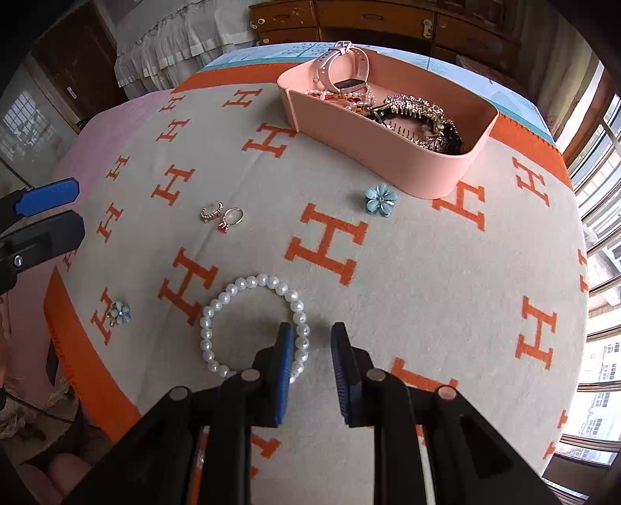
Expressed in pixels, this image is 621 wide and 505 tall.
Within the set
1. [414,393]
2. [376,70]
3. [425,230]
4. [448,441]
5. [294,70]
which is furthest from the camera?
[376,70]

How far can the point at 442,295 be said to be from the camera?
0.131 meters

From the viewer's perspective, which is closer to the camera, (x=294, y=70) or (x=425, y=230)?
(x=425, y=230)

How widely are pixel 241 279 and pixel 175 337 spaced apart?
68 millimetres

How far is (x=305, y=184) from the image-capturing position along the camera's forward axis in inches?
6.76

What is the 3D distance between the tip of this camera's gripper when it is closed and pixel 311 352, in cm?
1.3

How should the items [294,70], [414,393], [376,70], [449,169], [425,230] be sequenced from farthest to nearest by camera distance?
[376,70], [294,70], [425,230], [449,169], [414,393]

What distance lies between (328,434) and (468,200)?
0.190 meters

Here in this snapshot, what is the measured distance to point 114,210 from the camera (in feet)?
0.689

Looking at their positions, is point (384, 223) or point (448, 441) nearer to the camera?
point (448, 441)

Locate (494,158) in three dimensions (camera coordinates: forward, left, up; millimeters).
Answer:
(160, -177, 105)

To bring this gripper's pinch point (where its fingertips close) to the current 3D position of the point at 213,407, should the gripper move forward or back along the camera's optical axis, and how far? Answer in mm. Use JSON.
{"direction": "back", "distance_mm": 65}

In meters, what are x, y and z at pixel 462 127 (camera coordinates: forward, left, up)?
(0.170, -0.150, 0.140)

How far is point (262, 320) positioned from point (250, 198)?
9.4 cm

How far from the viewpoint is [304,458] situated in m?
0.109

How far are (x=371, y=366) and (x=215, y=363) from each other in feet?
0.329

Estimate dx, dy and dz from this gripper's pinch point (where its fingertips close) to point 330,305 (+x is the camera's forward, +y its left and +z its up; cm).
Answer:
(1.0, -1.0, 1.4)

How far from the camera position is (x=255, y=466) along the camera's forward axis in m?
0.110

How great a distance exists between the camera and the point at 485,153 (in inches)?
6.39

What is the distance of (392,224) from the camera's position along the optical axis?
15.1 cm

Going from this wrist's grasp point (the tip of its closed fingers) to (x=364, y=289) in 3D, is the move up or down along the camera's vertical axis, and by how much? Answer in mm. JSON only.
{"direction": "up", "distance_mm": 24}

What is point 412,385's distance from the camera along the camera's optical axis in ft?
0.381

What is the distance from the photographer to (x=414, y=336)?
0.126 metres

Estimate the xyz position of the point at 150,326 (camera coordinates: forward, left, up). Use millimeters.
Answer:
(152, 127, -47)

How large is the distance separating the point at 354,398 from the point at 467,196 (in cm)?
16.6

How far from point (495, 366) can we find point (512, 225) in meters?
0.110

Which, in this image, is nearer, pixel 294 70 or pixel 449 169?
pixel 449 169
